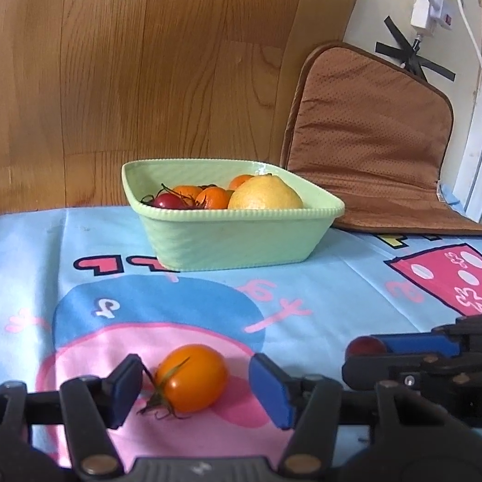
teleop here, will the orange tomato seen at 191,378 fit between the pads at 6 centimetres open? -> Yes
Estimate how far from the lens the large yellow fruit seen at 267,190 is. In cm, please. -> 25.6 centimetres
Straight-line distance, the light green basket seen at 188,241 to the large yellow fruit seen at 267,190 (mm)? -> 77 millimetres
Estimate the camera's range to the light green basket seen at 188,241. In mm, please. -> 231 millimetres
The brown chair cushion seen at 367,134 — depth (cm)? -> 43.5 centimetres
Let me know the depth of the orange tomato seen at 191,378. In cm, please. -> 14.3 centimetres
